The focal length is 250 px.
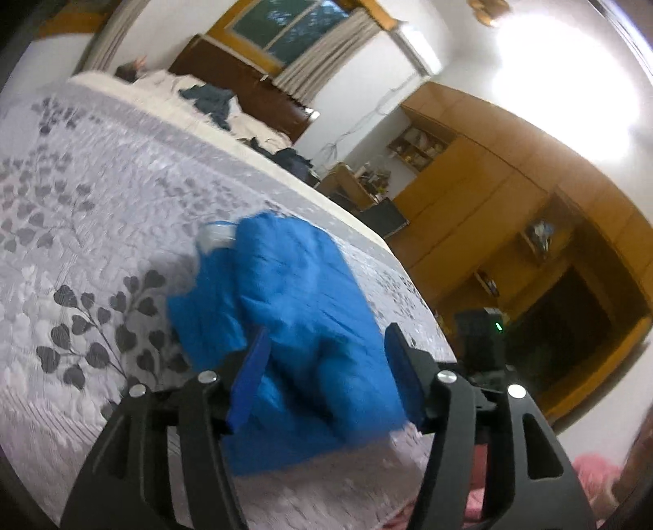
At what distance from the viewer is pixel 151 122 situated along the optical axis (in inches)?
13.29

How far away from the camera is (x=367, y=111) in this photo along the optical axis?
2.46 m

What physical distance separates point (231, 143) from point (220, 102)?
5.187ft

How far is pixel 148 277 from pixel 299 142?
269.9cm

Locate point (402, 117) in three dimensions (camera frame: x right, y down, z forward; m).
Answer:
(0.904, -1.856, 2.594)

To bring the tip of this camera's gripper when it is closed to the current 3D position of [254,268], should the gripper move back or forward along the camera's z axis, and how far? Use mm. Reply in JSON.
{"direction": "forward", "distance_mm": 31}

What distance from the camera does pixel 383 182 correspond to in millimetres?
2846

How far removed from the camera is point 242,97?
187.4cm

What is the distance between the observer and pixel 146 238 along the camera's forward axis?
210mm

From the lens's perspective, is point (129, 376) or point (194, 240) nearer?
point (129, 376)

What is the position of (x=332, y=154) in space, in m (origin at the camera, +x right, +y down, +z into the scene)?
(0.046, -1.330, 2.717)

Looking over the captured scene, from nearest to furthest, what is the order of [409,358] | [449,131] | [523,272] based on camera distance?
[409,358], [523,272], [449,131]

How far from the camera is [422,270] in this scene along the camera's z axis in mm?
1745

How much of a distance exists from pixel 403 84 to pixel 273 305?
318.1cm

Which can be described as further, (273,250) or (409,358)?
(273,250)

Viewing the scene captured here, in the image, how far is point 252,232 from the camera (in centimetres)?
17.3

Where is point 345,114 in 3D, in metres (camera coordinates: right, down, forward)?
(0.189, -1.711, 2.419)

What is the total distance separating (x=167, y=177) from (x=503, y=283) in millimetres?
1883

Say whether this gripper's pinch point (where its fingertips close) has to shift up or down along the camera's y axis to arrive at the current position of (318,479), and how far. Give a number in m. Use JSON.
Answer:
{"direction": "down", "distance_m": 0.160}

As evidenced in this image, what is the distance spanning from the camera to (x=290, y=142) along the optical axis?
7.728 ft

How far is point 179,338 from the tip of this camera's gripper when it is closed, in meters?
0.14

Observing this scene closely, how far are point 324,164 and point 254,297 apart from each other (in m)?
2.90

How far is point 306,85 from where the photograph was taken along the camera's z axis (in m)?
2.00

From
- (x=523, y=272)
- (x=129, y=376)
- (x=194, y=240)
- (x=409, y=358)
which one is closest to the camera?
(x=409, y=358)

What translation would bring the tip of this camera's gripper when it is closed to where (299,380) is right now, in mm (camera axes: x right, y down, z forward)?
(-17, 32, 10)

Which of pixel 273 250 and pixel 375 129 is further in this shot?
pixel 375 129

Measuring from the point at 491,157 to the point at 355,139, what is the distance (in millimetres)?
1622
